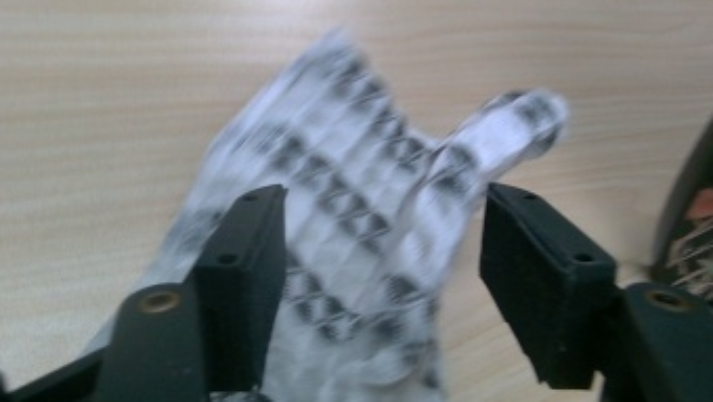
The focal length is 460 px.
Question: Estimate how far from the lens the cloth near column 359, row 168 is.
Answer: 0.175 m

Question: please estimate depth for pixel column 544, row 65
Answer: 0.255 m

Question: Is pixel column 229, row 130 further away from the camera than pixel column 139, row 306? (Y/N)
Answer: Y

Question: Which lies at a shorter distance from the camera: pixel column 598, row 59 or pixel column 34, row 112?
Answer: Pixel column 34, row 112

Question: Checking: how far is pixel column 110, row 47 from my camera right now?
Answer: 0.171 m

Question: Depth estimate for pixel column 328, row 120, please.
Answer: 0.182 m

